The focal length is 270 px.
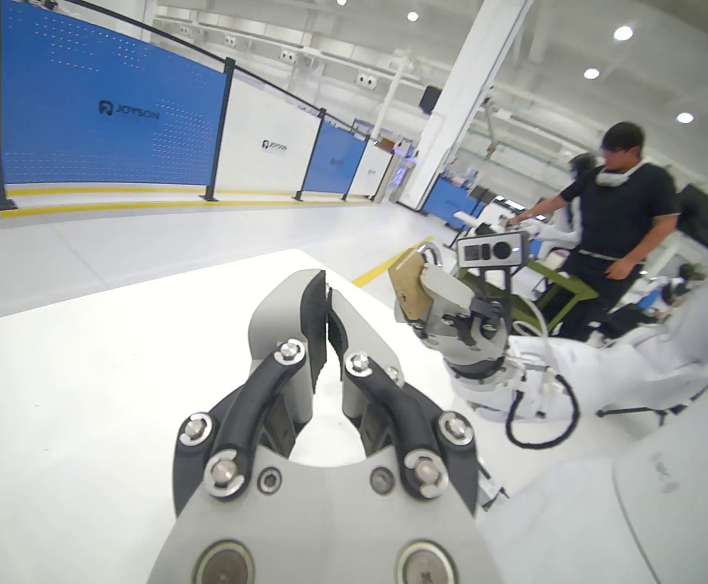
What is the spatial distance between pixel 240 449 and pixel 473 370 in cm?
27.4

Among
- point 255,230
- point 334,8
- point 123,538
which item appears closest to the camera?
point 123,538

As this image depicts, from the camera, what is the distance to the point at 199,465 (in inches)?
2.74

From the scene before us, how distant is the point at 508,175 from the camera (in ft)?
16.945

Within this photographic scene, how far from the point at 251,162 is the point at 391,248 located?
6.392ft

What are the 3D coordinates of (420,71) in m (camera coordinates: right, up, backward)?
(1.532, 4.045, -4.562)

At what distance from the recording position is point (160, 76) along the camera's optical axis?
5.381ft

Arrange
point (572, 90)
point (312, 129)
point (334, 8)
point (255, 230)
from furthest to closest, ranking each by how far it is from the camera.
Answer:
1. point (334, 8)
2. point (572, 90)
3. point (312, 129)
4. point (255, 230)

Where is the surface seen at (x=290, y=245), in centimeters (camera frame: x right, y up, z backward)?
(-40.0, 44.3, -234.4)

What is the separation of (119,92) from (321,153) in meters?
2.465

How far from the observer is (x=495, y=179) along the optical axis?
5.281 metres

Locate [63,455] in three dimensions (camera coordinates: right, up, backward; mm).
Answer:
(-279, -165, -245)

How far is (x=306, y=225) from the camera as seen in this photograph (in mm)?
2911

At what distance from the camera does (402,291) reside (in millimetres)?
194

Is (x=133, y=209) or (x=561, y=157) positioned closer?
(x=133, y=209)

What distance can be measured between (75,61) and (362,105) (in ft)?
16.844

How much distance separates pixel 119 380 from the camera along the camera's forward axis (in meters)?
0.332

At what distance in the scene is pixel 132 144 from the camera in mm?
1743

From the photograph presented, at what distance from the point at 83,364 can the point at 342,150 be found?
4307mm

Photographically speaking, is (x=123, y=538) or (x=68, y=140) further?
(x=68, y=140)

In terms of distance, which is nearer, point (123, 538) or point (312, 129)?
point (123, 538)

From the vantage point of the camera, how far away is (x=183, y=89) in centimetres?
180.7

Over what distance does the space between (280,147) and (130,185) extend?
161.5 cm
